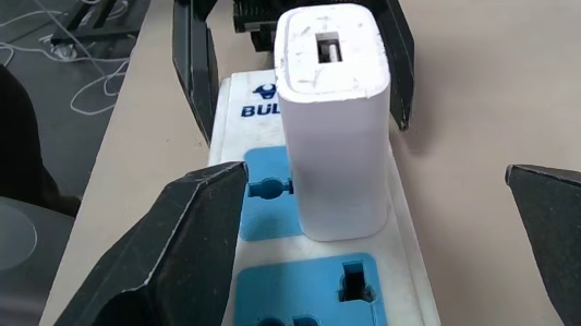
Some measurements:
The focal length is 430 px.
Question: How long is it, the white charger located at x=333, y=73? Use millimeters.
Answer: 61

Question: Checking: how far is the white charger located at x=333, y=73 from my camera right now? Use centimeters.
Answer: 9.6

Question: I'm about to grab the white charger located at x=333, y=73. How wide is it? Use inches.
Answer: 0.9

